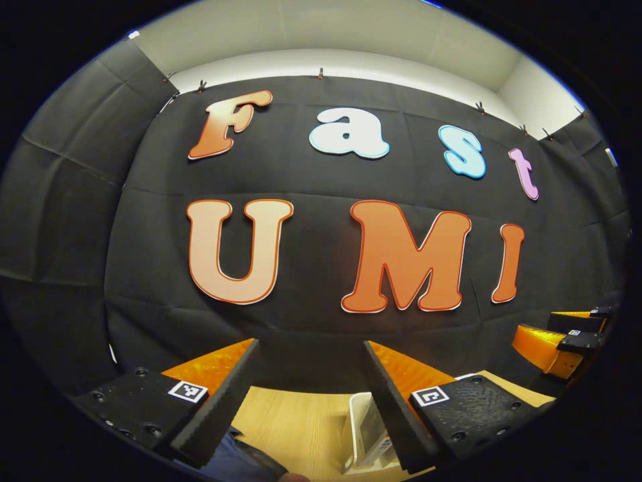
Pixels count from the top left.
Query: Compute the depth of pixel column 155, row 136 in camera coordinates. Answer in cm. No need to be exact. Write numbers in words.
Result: fifty-three centimetres
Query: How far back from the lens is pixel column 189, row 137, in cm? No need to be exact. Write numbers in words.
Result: fifty-seven centimetres
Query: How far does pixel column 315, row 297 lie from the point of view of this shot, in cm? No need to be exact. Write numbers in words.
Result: fifty-one centimetres
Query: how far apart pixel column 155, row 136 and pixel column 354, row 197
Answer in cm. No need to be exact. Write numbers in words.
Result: seventy-seven centimetres
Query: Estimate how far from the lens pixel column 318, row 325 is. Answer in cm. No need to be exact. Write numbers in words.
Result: fifty-three centimetres
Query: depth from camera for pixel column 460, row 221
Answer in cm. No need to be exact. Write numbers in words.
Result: fifty centimetres
